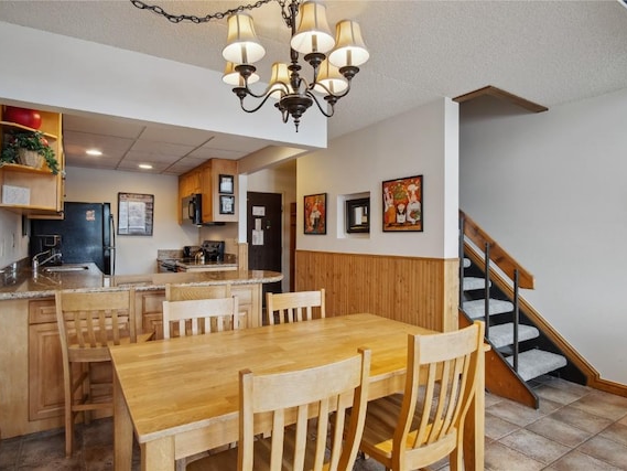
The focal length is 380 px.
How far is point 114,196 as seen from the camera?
212 inches

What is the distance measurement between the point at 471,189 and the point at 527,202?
64cm

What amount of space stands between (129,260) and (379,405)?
189 inches

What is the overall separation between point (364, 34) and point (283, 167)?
435cm

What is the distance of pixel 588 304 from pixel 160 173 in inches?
212

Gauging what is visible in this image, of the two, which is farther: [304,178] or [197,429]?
[304,178]

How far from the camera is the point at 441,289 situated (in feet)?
10.4

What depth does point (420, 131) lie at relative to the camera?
342 cm

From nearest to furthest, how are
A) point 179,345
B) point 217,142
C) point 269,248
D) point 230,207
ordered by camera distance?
1. point 179,345
2. point 217,142
3. point 230,207
4. point 269,248

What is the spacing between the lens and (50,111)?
2.48 metres

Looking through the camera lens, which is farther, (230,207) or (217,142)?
(230,207)

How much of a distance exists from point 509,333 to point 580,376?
0.66 m

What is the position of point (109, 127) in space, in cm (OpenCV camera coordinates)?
(-169, -89, 316)

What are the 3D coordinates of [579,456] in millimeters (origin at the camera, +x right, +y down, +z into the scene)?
(1521, 1262, 2175)

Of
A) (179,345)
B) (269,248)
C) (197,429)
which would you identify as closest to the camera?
(197,429)

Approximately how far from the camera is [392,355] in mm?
1644

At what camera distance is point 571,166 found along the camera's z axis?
337 cm

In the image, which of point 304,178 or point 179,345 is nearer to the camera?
point 179,345

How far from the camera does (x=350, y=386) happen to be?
1.09 metres

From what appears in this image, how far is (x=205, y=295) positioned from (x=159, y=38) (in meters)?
1.58

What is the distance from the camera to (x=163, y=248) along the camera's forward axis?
5.74m

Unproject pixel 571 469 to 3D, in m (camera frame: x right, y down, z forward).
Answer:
(1.39, 1.26, 2.04)

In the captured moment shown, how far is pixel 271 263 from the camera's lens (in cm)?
642
